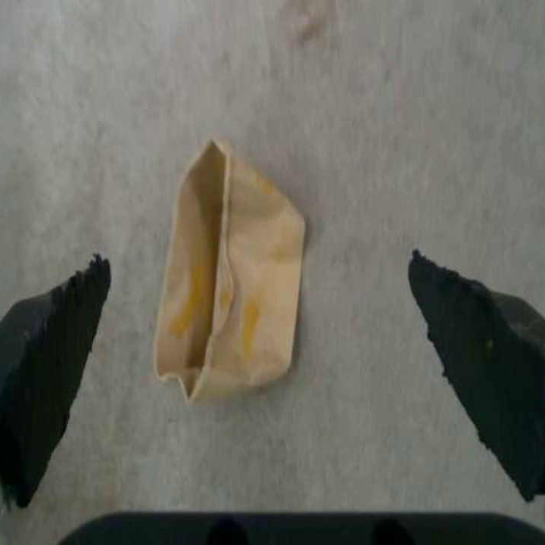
| camera range to the brown paper bag | 34.6 centimeters |
| the brown paper bag grasp width | 12.0 centimeters |
